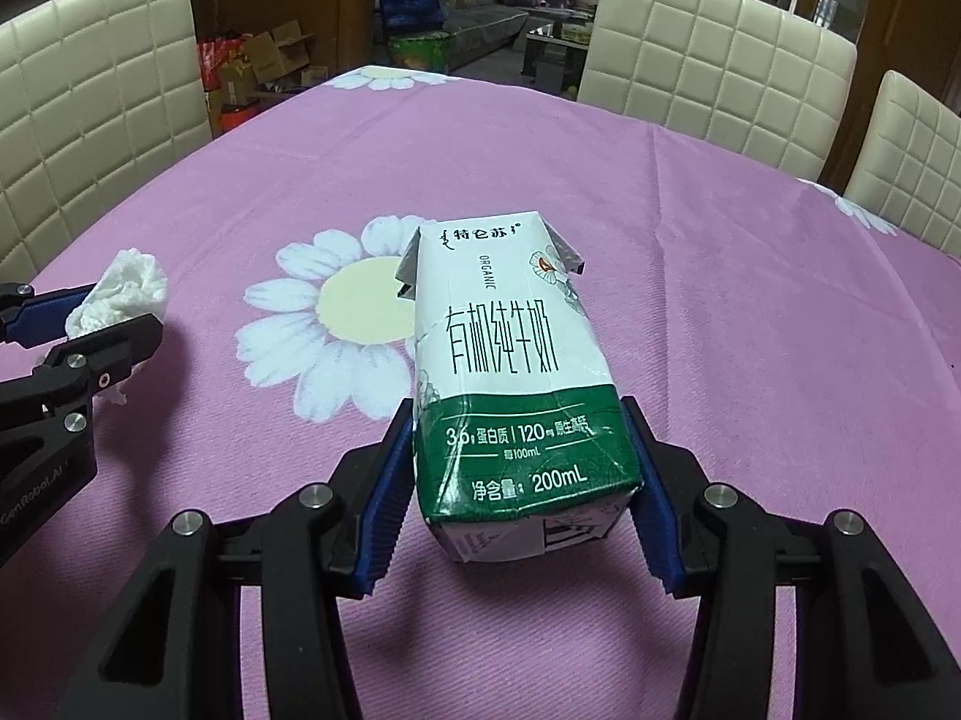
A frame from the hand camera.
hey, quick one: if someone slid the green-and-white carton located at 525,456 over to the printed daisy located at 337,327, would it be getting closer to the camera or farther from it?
farther
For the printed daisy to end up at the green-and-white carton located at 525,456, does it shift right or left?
right
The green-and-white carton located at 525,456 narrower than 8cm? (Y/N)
Y.
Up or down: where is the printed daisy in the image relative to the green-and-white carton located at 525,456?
up
